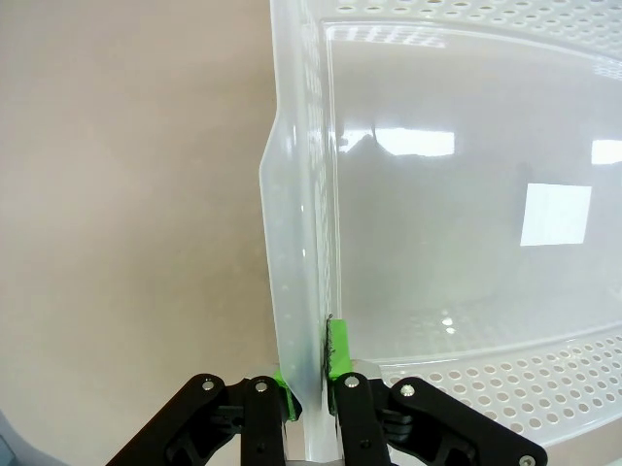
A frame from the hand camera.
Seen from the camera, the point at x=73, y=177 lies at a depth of 18.9 cm.
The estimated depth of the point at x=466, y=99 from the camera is 15.5 cm.
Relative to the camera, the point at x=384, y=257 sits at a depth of 18.6 cm.
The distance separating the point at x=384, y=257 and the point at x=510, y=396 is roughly 11.0 cm.
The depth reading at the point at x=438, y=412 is 8.5 cm.
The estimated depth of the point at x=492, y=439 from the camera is 7.1 cm.
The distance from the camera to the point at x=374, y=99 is 16.0 cm.
